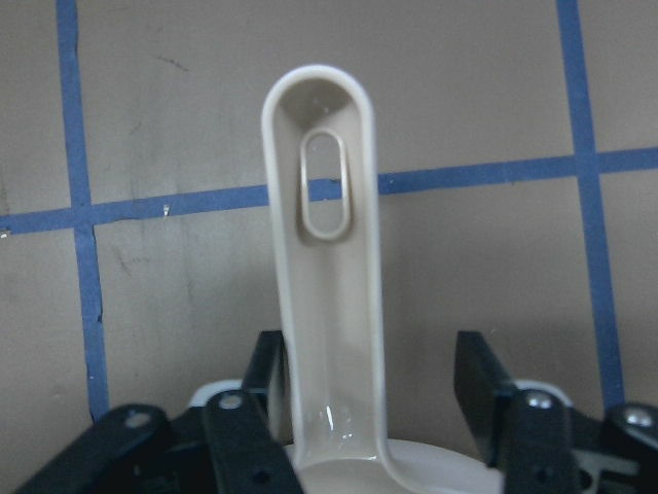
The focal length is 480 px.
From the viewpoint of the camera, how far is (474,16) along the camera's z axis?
0.727ft

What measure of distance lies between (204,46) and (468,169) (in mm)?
138

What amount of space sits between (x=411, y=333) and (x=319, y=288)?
7.1 centimetres

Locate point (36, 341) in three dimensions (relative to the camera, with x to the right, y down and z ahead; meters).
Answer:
(-0.141, 0.045, 0.225)

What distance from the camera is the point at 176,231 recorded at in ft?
0.73

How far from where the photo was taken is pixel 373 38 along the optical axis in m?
0.22

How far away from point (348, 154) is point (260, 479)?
0.11 m

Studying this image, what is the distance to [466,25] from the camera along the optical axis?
0.22 m

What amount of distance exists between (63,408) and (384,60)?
0.727ft

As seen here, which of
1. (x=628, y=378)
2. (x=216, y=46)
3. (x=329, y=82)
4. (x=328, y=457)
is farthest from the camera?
(x=216, y=46)

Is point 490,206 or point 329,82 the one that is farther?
point 490,206

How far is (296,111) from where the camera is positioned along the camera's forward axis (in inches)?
5.94

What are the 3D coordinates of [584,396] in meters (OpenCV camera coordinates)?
(0.109, 0.066, 0.207)

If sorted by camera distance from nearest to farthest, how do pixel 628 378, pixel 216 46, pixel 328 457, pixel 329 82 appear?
1. pixel 329 82
2. pixel 328 457
3. pixel 628 378
4. pixel 216 46

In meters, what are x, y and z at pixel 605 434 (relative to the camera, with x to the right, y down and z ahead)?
(0.056, 0.039, 0.098)

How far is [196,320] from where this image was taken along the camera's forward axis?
22.1 cm

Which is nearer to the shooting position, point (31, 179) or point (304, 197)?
point (304, 197)

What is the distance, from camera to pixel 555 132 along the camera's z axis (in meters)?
0.22

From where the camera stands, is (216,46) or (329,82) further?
(216,46)

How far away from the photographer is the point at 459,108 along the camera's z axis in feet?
0.72

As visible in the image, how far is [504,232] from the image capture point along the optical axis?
214mm

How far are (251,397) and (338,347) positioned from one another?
0.06 meters

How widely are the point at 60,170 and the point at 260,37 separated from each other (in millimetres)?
116
